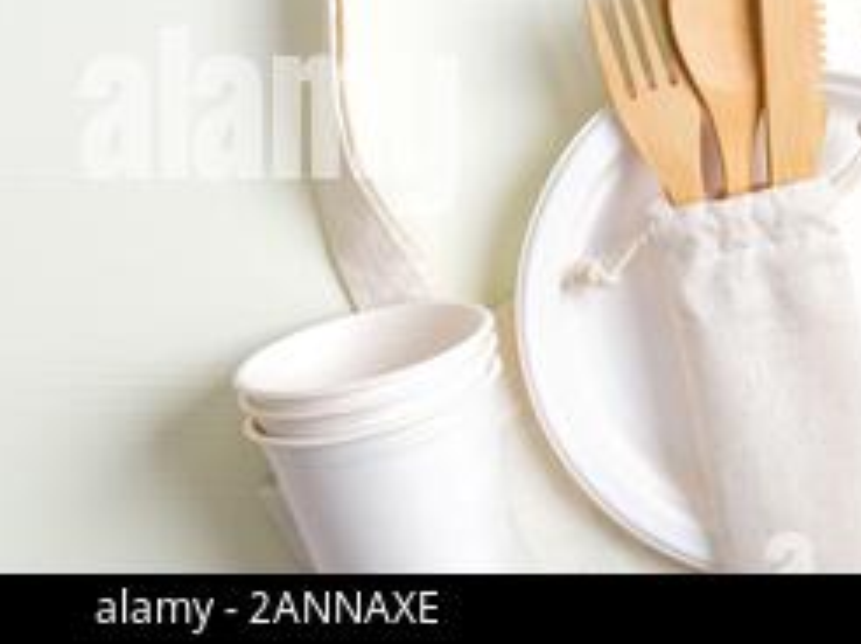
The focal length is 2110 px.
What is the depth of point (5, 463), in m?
0.868
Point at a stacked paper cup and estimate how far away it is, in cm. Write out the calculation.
Position in the image: (386, 439)
Edges: (316, 327), (470, 568)
Size in the image = sqrt((470 - 316)^2 + (568 - 327)^2) = 286 px
Real size: about 10.5 cm
Distance = focal length * real size / size in the image = 2110 * 10.5 / 286 = 77.5 cm
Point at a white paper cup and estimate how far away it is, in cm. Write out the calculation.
Position in the image: (404, 491)
Edges: (285, 502), (502, 484)
Size in the image = sqrt((502 - 285)^2 + (502 - 484)^2) = 218 px
Real size: about 8.0 cm
Distance = focal length * real size / size in the image = 2110 * 8.0 / 218 = 77.4 cm
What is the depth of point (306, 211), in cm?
84.9
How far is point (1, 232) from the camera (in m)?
0.865
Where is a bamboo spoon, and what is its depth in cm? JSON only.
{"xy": [722, 36], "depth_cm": 79.9}
